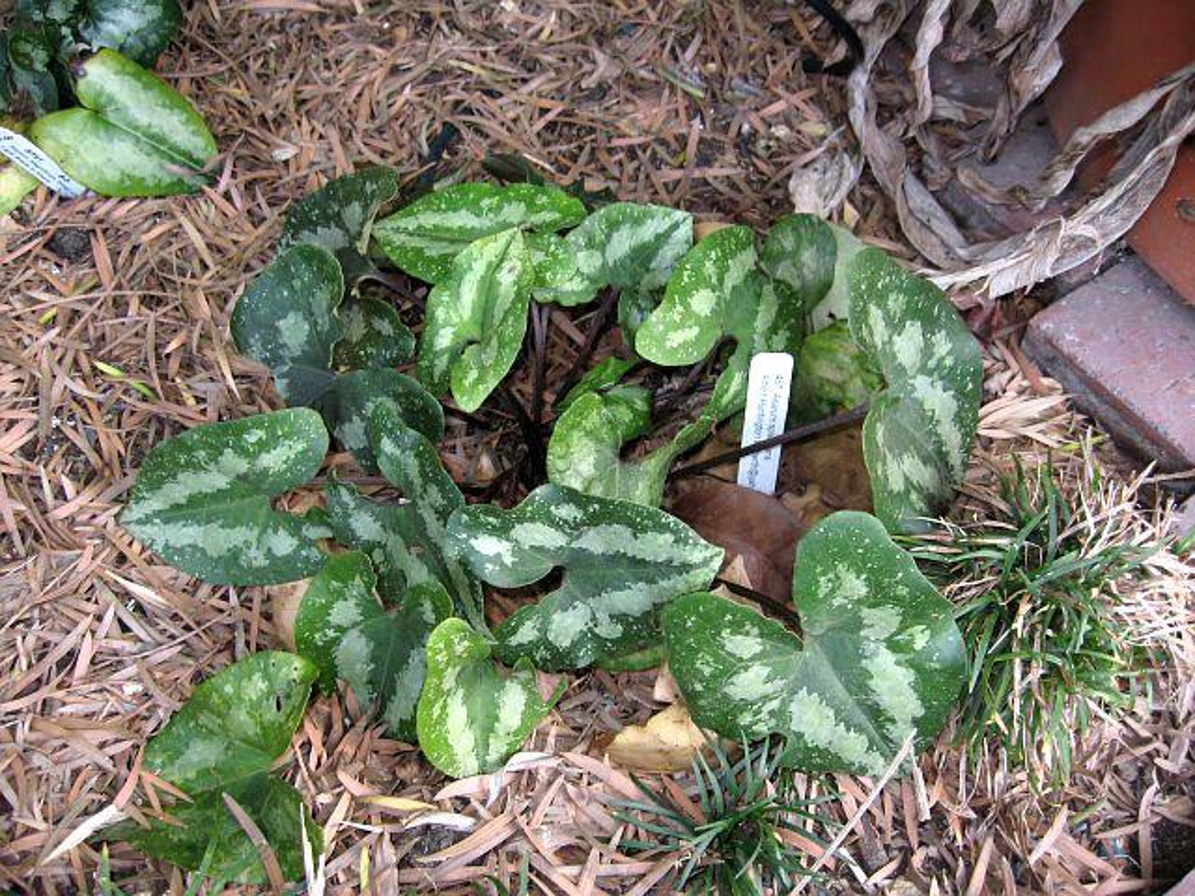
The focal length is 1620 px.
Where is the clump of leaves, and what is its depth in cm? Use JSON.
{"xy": [585, 495], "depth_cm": 79.1}
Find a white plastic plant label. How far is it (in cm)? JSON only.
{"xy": [764, 419], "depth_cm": 86.9}
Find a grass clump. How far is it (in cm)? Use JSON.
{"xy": [1048, 607], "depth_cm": 78.1}
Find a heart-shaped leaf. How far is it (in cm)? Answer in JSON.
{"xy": [833, 661], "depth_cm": 78.7}
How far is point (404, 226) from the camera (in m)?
0.90
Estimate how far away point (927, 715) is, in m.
0.78
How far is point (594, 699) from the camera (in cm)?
83.2
